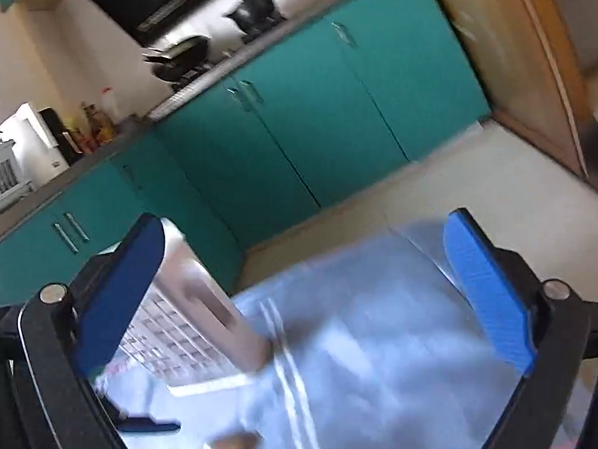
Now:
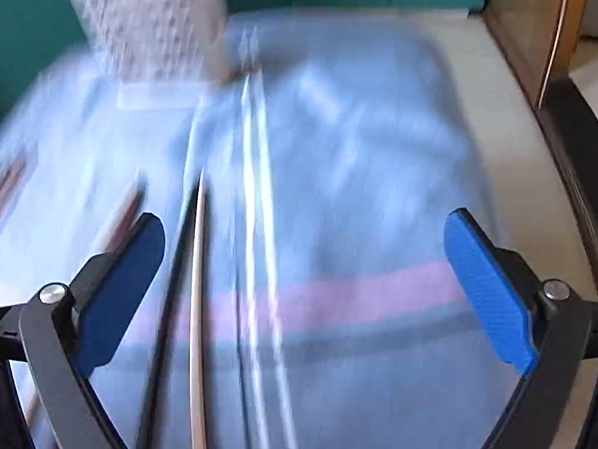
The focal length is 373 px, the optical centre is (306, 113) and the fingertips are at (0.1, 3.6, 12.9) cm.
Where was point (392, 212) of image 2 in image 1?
[443, 448]
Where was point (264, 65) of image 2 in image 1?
[288, 339]
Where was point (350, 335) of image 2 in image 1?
out of view
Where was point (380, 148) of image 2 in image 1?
[417, 386]
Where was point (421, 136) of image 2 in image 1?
[453, 357]
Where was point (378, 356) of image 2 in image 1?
out of view
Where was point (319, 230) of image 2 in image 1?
out of view
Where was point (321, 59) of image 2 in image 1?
[338, 309]
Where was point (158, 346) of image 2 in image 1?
out of view
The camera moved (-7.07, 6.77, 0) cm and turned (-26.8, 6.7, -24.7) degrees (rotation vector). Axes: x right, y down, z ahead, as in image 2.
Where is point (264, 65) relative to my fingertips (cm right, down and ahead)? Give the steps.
In image 1: (288, 339)
Lens distortion: too large to triangulate
Depth by eye ≈ 37.9 cm
Right of the camera = (x - centre x) × depth / focal length = (264 - 306) × 37.9 / 373 = -4.3 cm
Down from the camera = (y - centre y) × depth / focal length = (65 - 113) × 37.9 / 373 = -4.9 cm
From the fingertips = (right, down, depth) - fingertips = (-4.3, -4.9, 37.9) - (0.1, 3.6, 12.9) = (-4.4, -8.5, 25.0) cm
Between the fingers? no
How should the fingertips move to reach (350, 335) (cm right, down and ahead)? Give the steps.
In image 1: out of view, so can't triangulate
Depth by eye ≈ 17.2 cm
Right of the camera ≈ 2.3 cm
Down from the camera ≈ 11.8 cm
From the fingertips = (right, down, depth) - fingertips = (2.3, 11.8, 17.2) - (0.1, 3.6, 12.9) = (2.2, 8.2, 4.3) cm
Between the fingers? no
